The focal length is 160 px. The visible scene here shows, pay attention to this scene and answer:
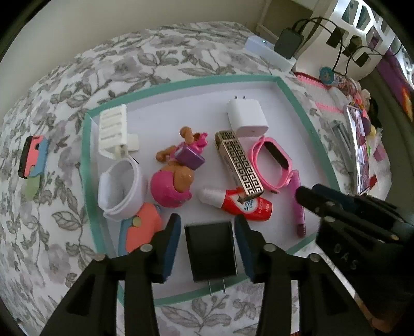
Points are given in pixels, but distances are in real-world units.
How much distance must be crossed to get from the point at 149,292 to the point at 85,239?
0.156 meters

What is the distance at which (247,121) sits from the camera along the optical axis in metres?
0.169

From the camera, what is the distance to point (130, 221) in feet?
0.443

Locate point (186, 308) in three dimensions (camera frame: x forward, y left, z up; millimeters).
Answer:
(134, 23, -149)

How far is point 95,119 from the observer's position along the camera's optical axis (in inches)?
6.47

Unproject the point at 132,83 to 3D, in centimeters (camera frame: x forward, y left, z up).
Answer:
(20.2, 11.7, 15.0)

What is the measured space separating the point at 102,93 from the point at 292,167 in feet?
1.027

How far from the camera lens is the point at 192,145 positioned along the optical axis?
14.3 centimetres

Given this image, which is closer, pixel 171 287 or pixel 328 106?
pixel 171 287

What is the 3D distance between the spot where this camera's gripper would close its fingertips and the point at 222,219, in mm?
40

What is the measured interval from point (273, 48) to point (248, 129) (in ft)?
0.820

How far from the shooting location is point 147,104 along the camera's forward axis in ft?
0.615

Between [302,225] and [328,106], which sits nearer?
[302,225]

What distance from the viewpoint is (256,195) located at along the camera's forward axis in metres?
0.146

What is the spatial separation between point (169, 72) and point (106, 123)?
15.1cm

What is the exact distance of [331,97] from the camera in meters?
0.289

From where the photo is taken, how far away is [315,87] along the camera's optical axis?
28.0 cm

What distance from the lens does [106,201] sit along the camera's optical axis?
12.2cm

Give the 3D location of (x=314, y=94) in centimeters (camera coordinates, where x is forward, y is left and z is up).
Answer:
(26.9, -25.3, 19.5)

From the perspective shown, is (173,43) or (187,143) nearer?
(187,143)

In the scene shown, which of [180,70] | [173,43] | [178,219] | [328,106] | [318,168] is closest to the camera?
[178,219]

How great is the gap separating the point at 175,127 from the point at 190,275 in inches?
6.80

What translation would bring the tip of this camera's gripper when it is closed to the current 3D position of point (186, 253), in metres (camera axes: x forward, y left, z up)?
(0.021, 0.020, -0.044)

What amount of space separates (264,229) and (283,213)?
3.2 centimetres

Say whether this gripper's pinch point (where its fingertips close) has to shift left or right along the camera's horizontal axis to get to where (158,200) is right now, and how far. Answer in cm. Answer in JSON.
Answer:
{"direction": "left", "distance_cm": 4.2}

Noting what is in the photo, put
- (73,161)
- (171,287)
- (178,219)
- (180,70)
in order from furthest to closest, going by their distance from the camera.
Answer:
(180,70) > (73,161) > (171,287) > (178,219)

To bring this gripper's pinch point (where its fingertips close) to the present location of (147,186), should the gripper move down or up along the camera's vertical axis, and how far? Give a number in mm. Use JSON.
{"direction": "up", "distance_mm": 26}
